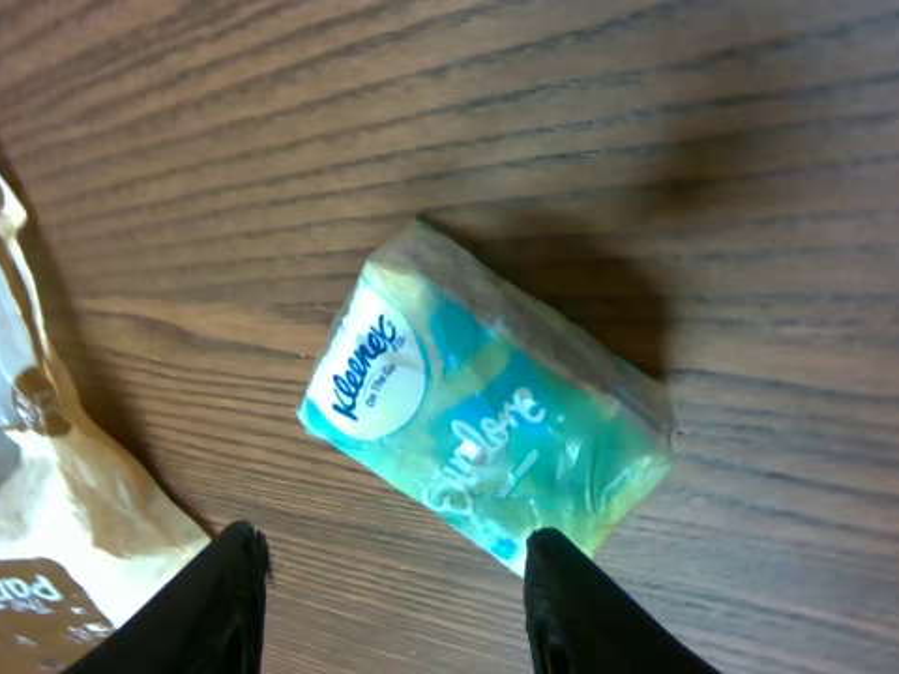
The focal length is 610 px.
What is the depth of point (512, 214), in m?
0.135
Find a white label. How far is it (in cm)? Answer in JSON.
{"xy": [368, 384], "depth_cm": 13.1}
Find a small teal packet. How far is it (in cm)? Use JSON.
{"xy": [472, 395], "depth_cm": 12.1}
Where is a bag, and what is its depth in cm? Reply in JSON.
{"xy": [51, 542], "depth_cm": 19.4}
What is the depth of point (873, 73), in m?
0.102
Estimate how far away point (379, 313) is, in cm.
12.5
